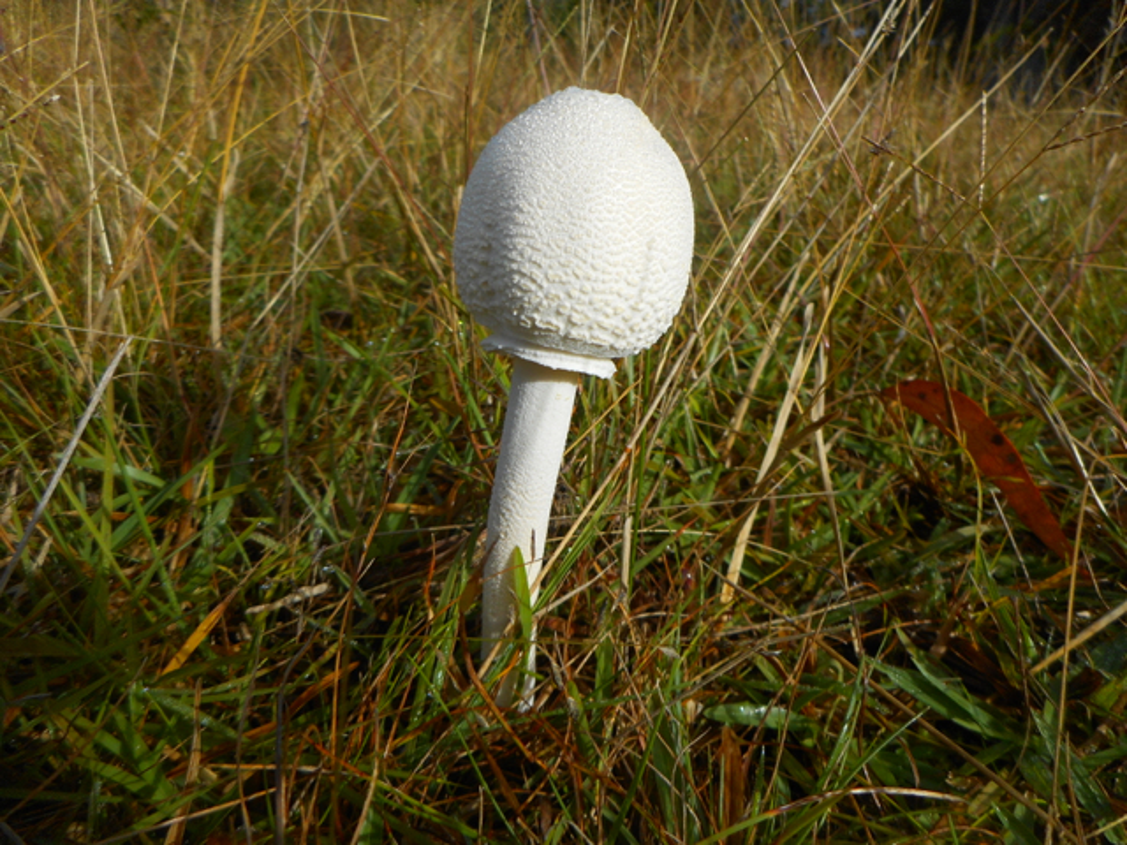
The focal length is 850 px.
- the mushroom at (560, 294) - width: 5.4 centimeters.
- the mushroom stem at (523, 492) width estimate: 1.6 centimeters.
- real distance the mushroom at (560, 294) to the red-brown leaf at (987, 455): 19.1 centimeters.
